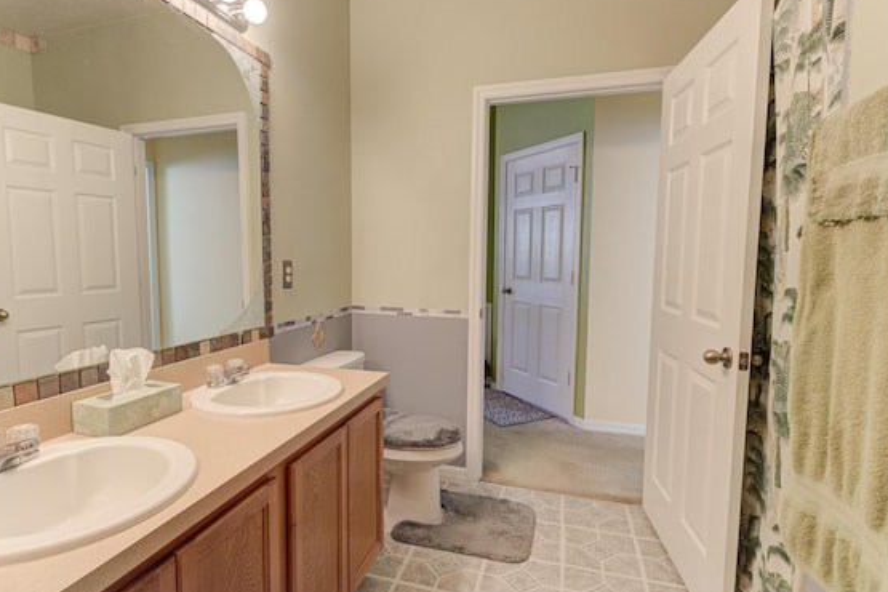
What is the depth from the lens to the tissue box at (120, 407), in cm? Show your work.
Opposite edges: (72, 425), (182, 396)
Actual size parallel to the image plane ≈ 26.6 cm
Size in pixels = √((182 − 72)² + (425 − 396)²) = 114 px
Focal length ≈ 450 px
Distance from the camera = focal length × actual size / size in pixels = 450 × 26.6 / 114 = 105.0 cm
